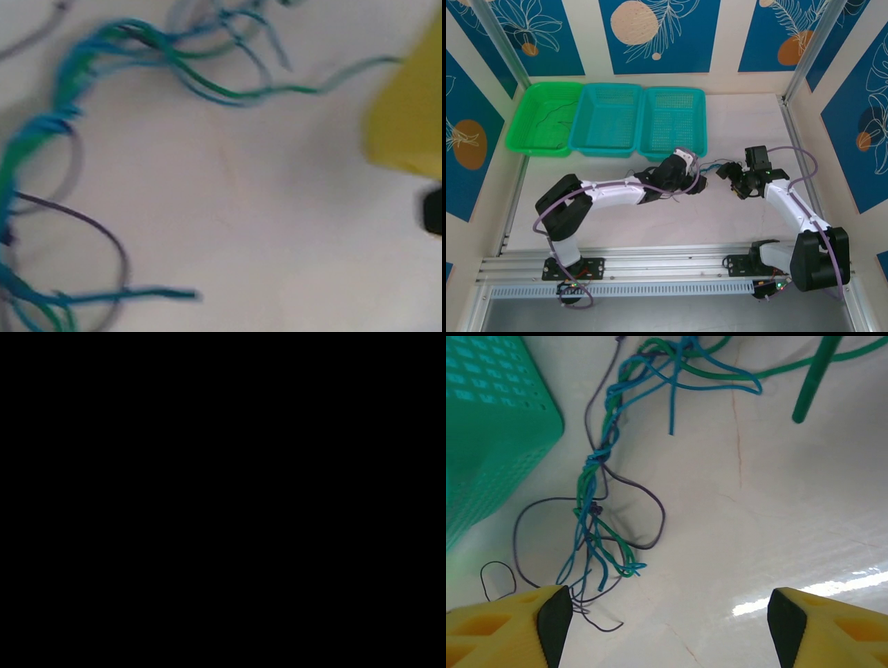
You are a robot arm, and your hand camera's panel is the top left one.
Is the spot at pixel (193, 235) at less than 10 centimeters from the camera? nope
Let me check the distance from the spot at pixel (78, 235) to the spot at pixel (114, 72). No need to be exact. The spot at pixel (114, 72) lies at a distance from the spot at pixel (78, 235) of about 0.08 meters.
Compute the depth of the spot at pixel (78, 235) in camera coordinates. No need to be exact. Seen from the camera, the spot at pixel (78, 235) lies at a depth of 0.20 meters.
